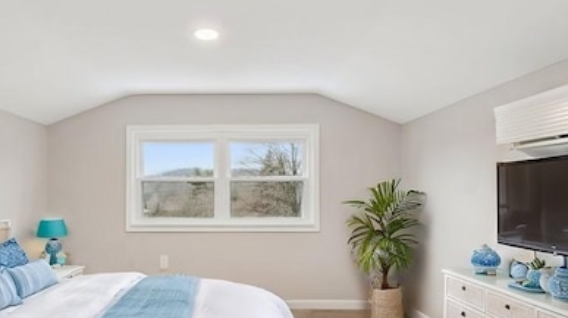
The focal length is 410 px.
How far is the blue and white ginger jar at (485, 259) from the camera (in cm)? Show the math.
Endpoints: (470, 259), (501, 259)
Physical size: about 21.1 cm
Size in the image = 501 - 470 = 31 px
Distance from the camera = focal length * physical size / size in the image = 410 * 21.1 / 31 = 279.1 cm
